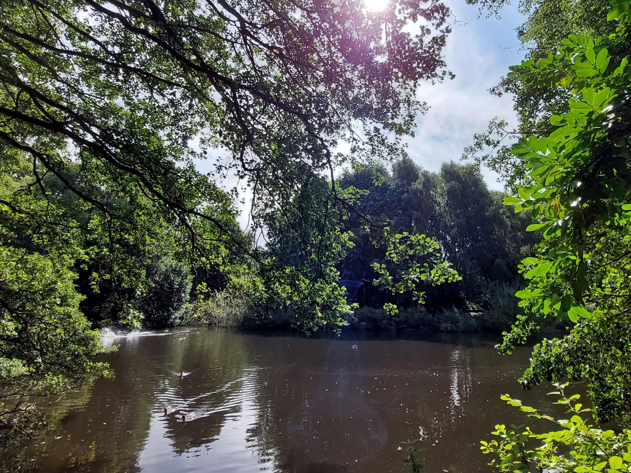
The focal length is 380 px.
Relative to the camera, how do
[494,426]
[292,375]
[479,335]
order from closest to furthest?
[494,426], [292,375], [479,335]

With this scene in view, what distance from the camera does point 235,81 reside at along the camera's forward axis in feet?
17.9

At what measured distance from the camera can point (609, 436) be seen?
2.07 metres

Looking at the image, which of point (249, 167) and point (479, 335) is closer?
point (249, 167)

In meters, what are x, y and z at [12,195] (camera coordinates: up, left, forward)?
(0.78, 5.08, 7.04)

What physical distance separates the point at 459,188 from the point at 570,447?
27.7 meters

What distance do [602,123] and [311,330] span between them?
5.24m

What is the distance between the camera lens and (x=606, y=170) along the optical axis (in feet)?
4.68

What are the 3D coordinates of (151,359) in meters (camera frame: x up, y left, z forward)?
(-5.54, 7.46, 19.54)

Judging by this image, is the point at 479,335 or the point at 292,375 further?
the point at 479,335

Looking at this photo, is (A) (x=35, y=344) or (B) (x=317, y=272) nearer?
(B) (x=317, y=272)

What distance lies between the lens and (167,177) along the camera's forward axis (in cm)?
588

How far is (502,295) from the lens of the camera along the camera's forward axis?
79.3 feet

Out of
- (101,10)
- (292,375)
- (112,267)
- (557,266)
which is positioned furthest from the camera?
(292,375)

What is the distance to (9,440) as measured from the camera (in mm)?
9482

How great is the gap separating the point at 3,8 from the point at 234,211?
11.6 feet

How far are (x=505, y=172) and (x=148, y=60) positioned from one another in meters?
9.63

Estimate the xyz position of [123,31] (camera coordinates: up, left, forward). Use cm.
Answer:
(336, 308, 618)

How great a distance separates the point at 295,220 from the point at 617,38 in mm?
4235

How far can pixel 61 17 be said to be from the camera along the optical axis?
553 cm

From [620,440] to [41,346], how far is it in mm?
8153

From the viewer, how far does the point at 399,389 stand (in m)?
13.4

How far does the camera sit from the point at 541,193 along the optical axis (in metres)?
1.55
